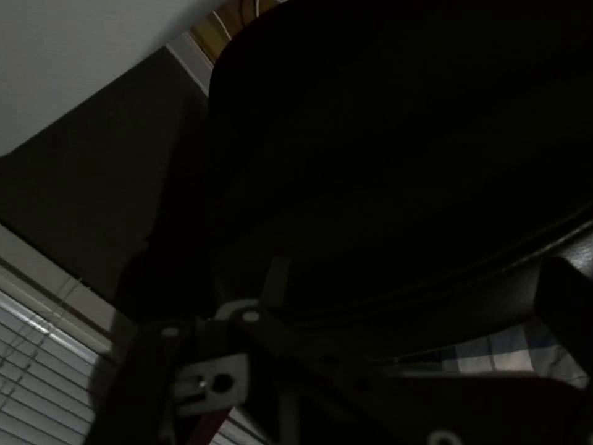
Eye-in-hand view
Tell me the distance between the camera and point <404, 398>. Report lengths in centimeters. A rough figure will do. 8
Which one is less deep in the scene, point <246, 366> or point <326, 368>? point <326, 368>
What's nearer the camera in this picture, point <440, 407> or point <236, 377>? point <440, 407>
